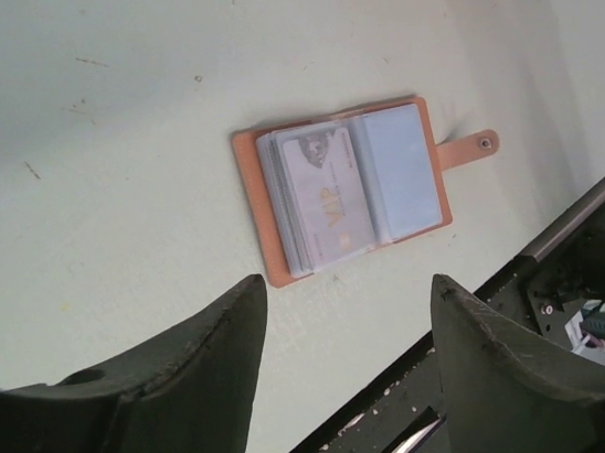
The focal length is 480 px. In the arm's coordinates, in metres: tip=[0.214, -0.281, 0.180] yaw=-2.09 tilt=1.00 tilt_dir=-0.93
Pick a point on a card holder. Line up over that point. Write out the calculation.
Card holder: pixel (400, 158)
Where the gripper would land: (205, 257)
Offset right in the picture ≈ 0.141 m
Offset up in the picture ≈ 0.070 m
Picture right, in the arm's axes = (cos(yaw), sin(yaw)) = (cos(-2.09), sin(-2.09)) = (-0.496, -0.868)
Picture up, in the arm's axes = (-sin(yaw), cos(yaw)) = (0.868, -0.496)
Move = offset right × picture right + offset up × picture up = 0.141 × (-0.496, -0.868) + 0.070 × (0.868, -0.496) = (-0.009, -0.157) m
Target = tip + move = (0.214, -0.281) + (-0.009, -0.157) = (0.205, -0.438) m
Distance to move = √((-0.009)² + (-0.157)²) = 0.157 m
Lined up before the move (within 0.02 m)? 0.157 ≥ 0.02, so no
